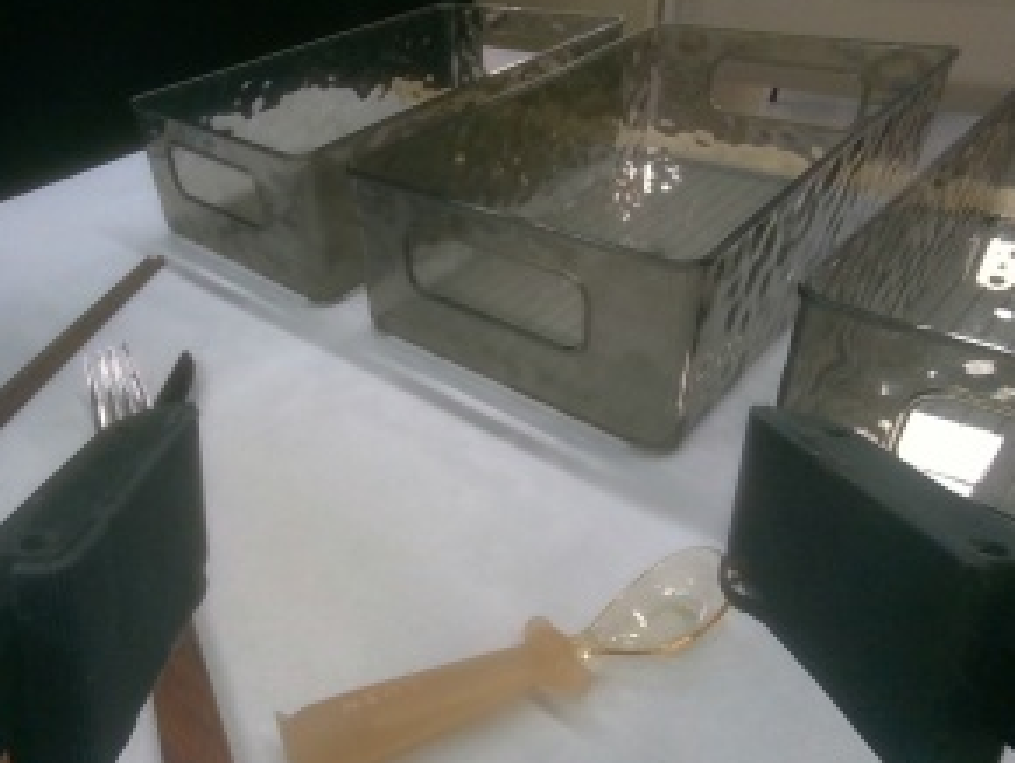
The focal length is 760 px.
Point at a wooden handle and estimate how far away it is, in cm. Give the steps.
Pixel: (369, 722)
Opposite edges: (288, 755), (571, 651)
Apparent size = √((571 - 288)² + (755 - 651)²) = 302 px
Actual size ≈ 7.7 cm
Distance = focal length × actual size / apparent size = 760 × 7.7 / 302 = 19.4 cm
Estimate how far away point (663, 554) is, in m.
0.234
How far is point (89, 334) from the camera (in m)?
0.372
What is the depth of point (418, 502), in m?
0.262
